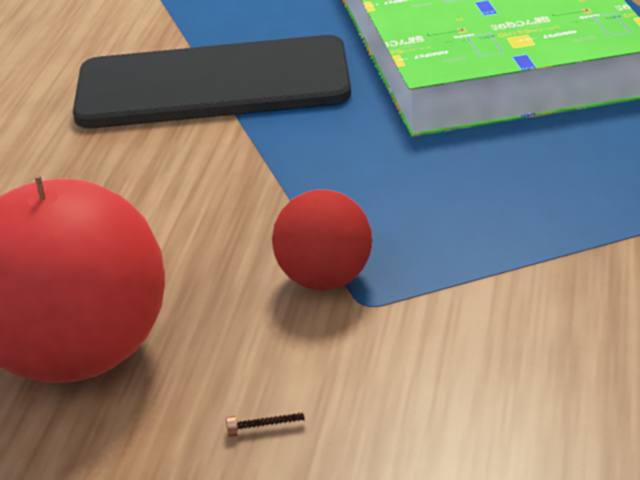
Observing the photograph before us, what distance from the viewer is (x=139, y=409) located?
1.870 ft

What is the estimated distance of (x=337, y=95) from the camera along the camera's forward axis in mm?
757

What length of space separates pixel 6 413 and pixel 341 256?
149mm

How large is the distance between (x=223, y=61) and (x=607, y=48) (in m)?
0.208

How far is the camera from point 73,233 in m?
0.546

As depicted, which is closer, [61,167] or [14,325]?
[14,325]

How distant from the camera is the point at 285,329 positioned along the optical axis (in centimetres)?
60.6

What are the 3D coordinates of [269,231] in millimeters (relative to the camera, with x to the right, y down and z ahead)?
(-23, -4, 668)

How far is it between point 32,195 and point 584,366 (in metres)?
0.225

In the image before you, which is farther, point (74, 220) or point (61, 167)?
point (61, 167)

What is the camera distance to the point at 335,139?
73.2 centimetres

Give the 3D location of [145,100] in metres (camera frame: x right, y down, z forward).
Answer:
(-0.092, -0.073, 0.765)

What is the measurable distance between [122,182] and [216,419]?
0.190 meters

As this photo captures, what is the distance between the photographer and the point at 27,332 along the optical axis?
0.544 meters

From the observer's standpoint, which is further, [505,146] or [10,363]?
[505,146]

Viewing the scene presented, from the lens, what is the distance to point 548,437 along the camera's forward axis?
1.768 ft

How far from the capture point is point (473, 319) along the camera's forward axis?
1.974 ft
